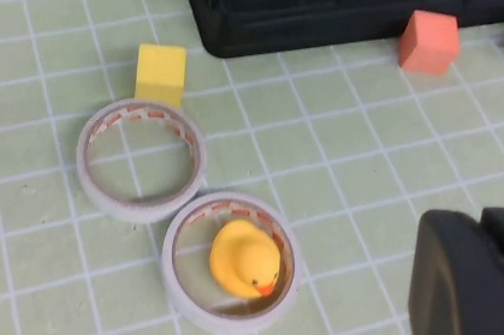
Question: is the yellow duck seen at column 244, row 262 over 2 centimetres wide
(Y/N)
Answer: Y

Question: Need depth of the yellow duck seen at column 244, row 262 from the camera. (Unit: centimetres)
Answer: about 46.6 centimetres

